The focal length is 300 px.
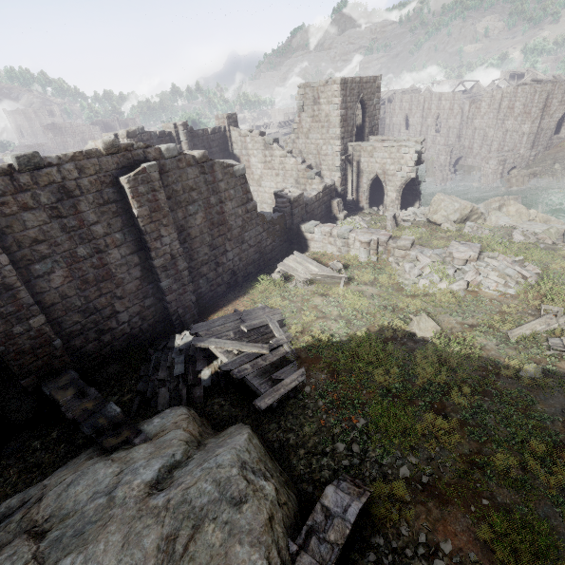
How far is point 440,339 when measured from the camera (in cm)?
1015

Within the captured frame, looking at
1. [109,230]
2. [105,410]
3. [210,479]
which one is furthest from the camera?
[109,230]

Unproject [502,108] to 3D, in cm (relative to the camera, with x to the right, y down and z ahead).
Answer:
(2819, -2219, 3822)

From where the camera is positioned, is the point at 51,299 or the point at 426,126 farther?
the point at 426,126

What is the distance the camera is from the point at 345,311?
1264cm

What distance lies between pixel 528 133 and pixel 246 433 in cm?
4685

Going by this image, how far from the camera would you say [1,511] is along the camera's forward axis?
6671 millimetres

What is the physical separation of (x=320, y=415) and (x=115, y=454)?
5.15m

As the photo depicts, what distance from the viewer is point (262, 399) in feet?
28.3

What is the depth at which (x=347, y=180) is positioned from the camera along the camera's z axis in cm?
2675

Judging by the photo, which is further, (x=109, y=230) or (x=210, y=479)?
(x=109, y=230)

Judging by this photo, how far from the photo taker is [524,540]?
17.4 ft

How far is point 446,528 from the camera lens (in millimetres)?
5842

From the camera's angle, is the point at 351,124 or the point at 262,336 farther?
the point at 351,124

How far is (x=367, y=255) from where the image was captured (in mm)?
16528

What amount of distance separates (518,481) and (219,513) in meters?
6.08

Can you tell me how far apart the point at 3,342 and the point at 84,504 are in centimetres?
546

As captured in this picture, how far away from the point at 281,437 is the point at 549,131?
49.2 m

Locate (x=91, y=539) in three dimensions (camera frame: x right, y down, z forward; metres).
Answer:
(-3.24, 4.37, 5.22)

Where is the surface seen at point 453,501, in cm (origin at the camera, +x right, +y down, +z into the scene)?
(358, 458, 621)

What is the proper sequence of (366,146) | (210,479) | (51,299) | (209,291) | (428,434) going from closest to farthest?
(210,479) < (428,434) < (51,299) < (209,291) < (366,146)

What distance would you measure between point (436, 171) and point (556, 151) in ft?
46.7

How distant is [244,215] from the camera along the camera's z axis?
1561 centimetres
